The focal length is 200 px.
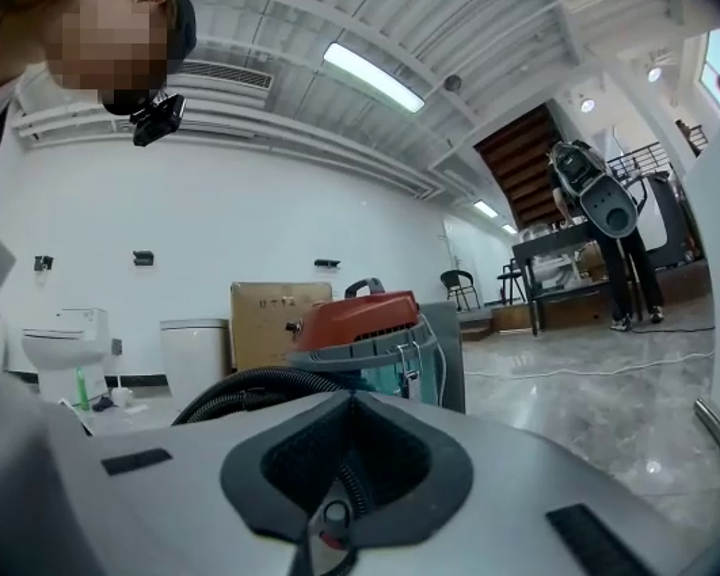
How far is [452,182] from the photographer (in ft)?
10.814

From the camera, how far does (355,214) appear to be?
8.756ft

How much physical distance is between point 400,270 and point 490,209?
10.857 ft

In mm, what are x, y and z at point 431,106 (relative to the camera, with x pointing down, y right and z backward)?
(-2344, 943, -2082)

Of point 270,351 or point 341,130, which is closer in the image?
point 270,351

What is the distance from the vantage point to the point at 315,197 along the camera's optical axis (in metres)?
2.361

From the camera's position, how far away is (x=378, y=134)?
2522mm

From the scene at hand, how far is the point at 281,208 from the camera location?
2.076 meters

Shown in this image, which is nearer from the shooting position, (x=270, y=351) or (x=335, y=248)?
(x=270, y=351)

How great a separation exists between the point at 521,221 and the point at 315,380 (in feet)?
14.789

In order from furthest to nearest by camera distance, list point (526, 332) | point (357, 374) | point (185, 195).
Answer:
1. point (526, 332)
2. point (185, 195)
3. point (357, 374)

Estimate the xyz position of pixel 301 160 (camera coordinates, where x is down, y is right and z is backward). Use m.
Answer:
(-1.654, -0.744, -2.360)

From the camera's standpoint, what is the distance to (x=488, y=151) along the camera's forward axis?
8.583ft

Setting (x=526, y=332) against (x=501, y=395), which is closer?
(x=501, y=395)

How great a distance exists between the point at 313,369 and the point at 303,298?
0.844 meters

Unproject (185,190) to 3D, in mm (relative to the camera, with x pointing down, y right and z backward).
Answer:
(-955, -1684, -1510)

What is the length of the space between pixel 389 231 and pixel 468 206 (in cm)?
275.2

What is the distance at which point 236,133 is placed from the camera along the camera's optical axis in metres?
1.833

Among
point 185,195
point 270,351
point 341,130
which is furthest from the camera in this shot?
point 341,130

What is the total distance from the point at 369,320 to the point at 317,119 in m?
2.872

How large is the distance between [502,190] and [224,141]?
4.202 metres

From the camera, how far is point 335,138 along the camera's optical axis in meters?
2.136

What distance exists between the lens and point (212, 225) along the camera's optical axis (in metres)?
1.628
